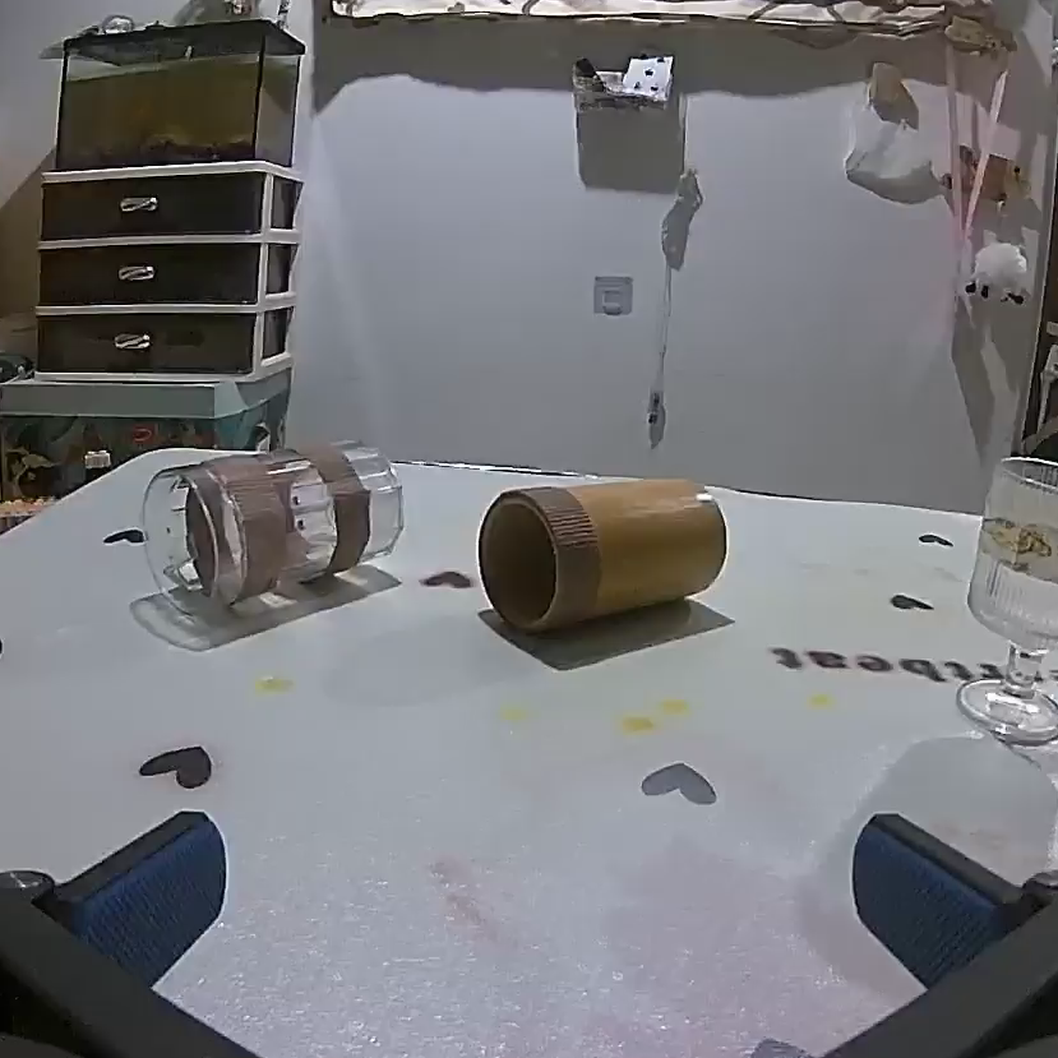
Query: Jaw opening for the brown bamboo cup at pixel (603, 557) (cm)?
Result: 6.9 cm.
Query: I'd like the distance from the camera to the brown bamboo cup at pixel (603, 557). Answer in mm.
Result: 467 mm.
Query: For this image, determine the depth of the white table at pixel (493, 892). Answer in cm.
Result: 29.3 cm.
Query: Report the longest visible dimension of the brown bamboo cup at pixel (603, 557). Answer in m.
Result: 0.136 m.
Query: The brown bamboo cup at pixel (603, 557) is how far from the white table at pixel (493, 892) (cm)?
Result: 21.3 cm.
